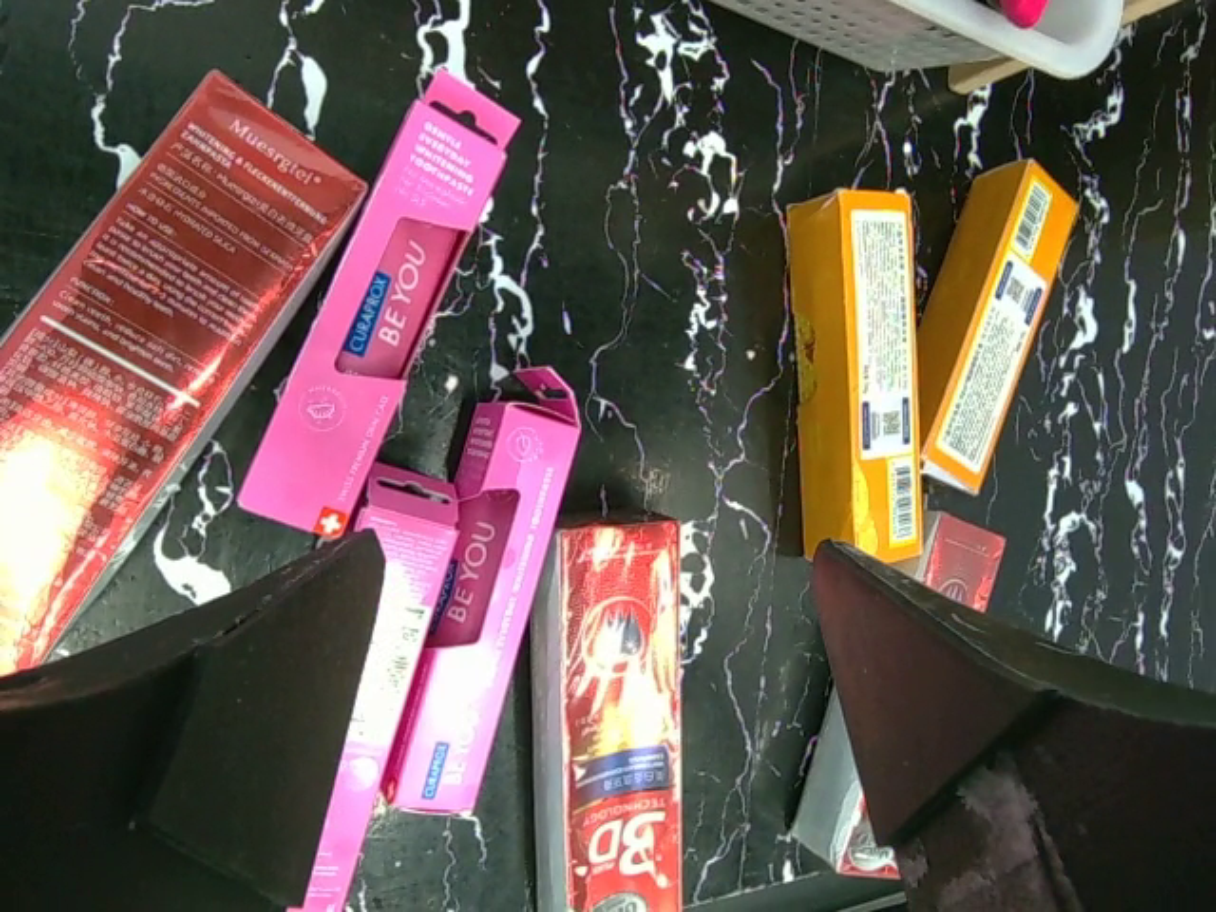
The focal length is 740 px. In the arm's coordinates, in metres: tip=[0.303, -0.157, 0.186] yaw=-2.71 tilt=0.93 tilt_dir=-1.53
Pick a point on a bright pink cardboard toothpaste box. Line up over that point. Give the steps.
Bright pink cardboard toothpaste box: at (411, 508)
Where the gripper would land: (425, 500)
Gap right in the image ≈ -0.006 m
Gap up in the image ≈ -0.003 m
Image right, in the arm's axes = (cos(yaw), sin(yaw)) = (cos(-2.71), sin(-2.71)) = (-0.908, -0.418)
Image up, in the arm's axes = (-sin(yaw), cos(yaw)) = (0.418, -0.908)
Move = gap right × image right + gap up × image up = -0.006 × (-0.908, -0.418) + (-0.003) × (0.418, -0.908) = (0.004, 0.005) m
New position = tip + move = (0.303, -0.157) + (0.004, 0.005) = (0.307, -0.152) m
Distance to move = √(0.004² + 0.005²) = 0.006 m
Already lined up (within 0.02 m)? 0.006 < 0.02, so yes
